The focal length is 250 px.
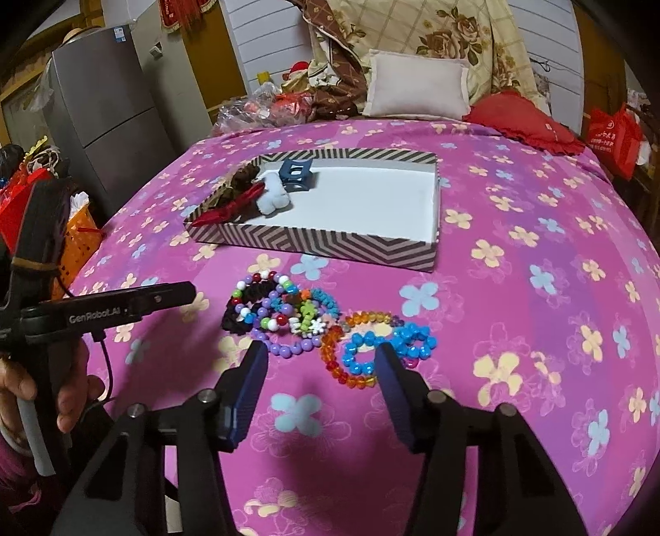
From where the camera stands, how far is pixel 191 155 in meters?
0.719

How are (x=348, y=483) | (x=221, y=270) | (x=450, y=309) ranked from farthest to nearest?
(x=221, y=270) > (x=450, y=309) > (x=348, y=483)

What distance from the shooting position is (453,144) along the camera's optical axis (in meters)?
0.433

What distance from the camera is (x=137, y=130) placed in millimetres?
947

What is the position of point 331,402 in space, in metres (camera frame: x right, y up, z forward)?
(0.009, -0.085, 0.164)

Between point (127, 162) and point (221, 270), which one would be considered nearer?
point (221, 270)

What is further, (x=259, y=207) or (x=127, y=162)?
(x=127, y=162)

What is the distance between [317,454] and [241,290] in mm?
160

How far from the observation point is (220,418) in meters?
0.063

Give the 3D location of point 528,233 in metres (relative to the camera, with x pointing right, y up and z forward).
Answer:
(0.259, 0.061, 0.227)

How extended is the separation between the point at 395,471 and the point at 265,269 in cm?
22.7

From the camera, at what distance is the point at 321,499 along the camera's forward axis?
11.8 cm

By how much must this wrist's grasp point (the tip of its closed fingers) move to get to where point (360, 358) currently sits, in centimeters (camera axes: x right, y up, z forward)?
(3.0, -2.1, 5.3)

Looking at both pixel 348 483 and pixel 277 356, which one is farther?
pixel 277 356

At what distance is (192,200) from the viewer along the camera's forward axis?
18.03 inches

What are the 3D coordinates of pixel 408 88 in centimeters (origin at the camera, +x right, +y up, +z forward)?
(33.0, 71.4, 68.1)

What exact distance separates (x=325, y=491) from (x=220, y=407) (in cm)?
11.6

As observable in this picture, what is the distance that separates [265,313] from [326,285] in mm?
63

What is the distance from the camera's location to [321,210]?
0.324 meters

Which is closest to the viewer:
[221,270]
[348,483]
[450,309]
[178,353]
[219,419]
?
[219,419]

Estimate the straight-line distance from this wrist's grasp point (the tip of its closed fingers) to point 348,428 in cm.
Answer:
6.8

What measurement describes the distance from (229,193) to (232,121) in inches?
28.10

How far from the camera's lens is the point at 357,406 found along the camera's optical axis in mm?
159

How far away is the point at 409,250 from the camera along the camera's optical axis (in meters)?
0.210

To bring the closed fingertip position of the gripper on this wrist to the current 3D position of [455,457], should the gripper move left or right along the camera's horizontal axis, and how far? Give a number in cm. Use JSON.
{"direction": "right", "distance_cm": 3.2}

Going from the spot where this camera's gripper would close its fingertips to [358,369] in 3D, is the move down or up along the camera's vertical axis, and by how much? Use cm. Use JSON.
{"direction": "down", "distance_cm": 2.5}

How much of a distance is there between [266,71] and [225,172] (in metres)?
0.905
